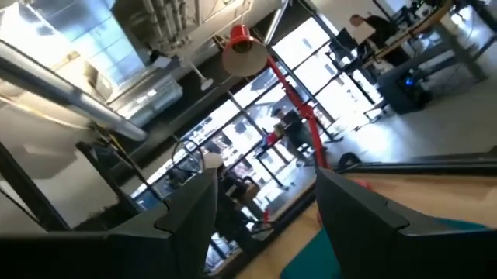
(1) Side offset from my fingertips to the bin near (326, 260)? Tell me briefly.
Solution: Close to 127 mm to the right.
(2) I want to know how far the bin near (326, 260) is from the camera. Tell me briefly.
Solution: About 439 mm.
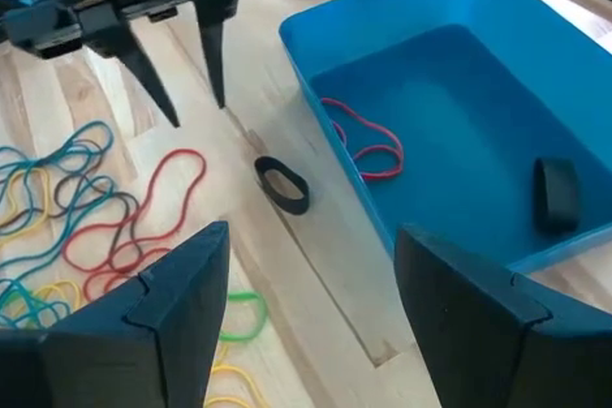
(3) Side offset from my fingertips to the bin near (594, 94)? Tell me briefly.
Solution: Close to 206 mm to the right.
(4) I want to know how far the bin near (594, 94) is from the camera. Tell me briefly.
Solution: About 289 mm.
